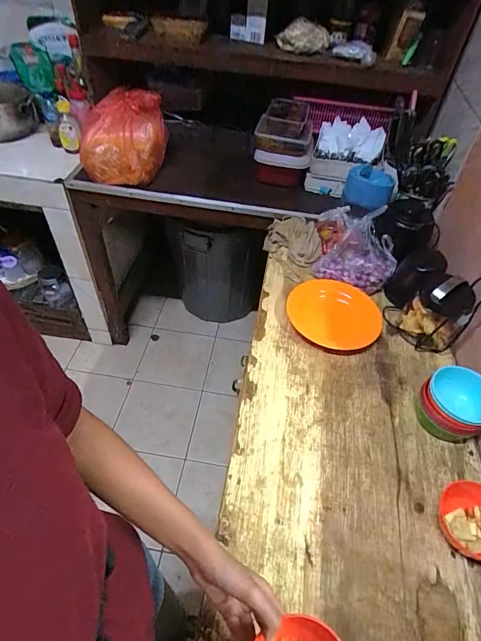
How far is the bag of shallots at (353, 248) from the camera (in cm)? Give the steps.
Endpoints: (369, 213), (369, 295)
True span ≈ 20.4 cm
Span in the image = 295 - 213 = 82 px
Focal length ≈ 380 px
Distance from the camera = focal length × true span / span in the image = 380 × 20.4 / 82 = 94.5 cm
